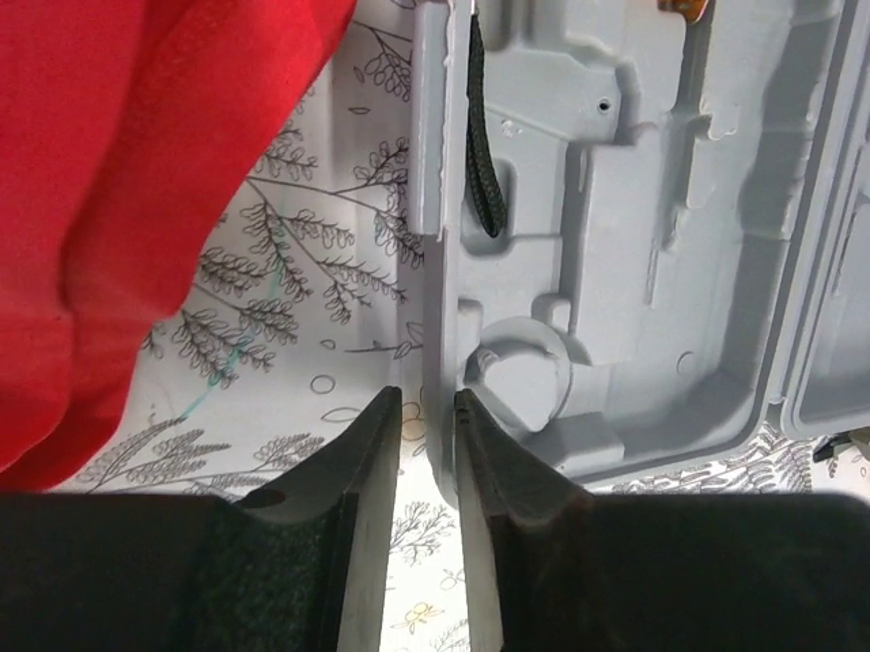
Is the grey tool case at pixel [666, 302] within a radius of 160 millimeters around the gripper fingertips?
Yep
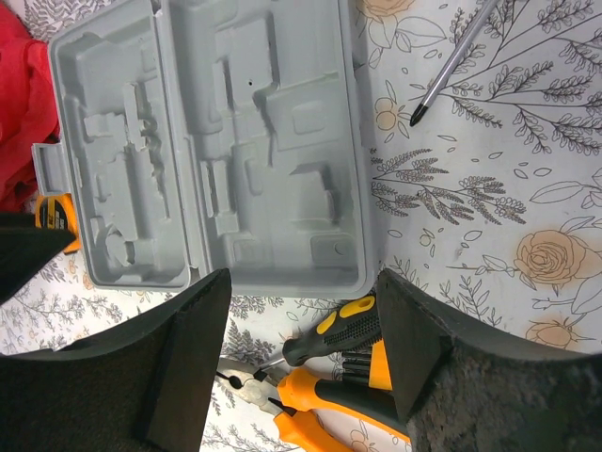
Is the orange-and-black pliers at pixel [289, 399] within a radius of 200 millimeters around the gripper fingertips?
Yep
